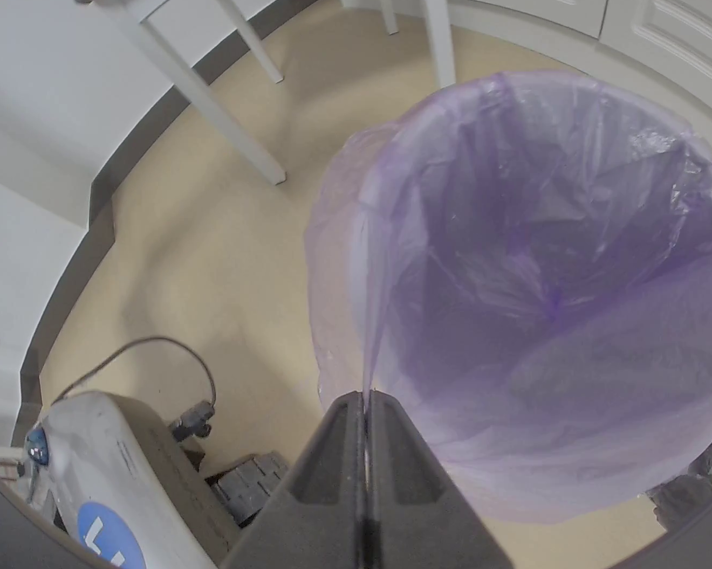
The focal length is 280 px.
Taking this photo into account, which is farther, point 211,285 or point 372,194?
point 211,285

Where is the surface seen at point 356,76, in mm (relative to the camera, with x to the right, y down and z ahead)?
(0, -466, 526)

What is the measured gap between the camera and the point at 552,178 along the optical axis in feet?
0.522

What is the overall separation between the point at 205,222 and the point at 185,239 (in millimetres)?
65

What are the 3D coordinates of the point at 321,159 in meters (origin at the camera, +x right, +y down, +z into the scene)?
(-0.066, -0.232, 0.486)

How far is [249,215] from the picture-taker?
50.7 cm

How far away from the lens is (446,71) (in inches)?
12.70

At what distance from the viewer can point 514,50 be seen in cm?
40.6

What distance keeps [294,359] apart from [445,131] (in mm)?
351

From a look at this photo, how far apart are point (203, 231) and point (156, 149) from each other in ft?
1.788

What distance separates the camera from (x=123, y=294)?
60.5cm

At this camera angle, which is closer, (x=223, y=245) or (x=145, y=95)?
(x=223, y=245)

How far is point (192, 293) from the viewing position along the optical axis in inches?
19.87

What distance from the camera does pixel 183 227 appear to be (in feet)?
1.881

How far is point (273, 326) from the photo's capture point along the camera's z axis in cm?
42.4

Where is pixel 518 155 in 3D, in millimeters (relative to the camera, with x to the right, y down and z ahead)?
(112, -86, 162)

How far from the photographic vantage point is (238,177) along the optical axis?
21.79 inches

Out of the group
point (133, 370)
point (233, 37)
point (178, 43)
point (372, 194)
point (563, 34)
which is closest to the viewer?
point (372, 194)

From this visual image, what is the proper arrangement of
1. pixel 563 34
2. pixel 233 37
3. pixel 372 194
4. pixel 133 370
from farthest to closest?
pixel 233 37 → pixel 133 370 → pixel 563 34 → pixel 372 194

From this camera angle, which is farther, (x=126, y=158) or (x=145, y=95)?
(x=126, y=158)

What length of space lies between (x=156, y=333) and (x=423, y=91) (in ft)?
2.422

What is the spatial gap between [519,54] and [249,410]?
822 millimetres

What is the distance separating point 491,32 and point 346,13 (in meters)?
0.496
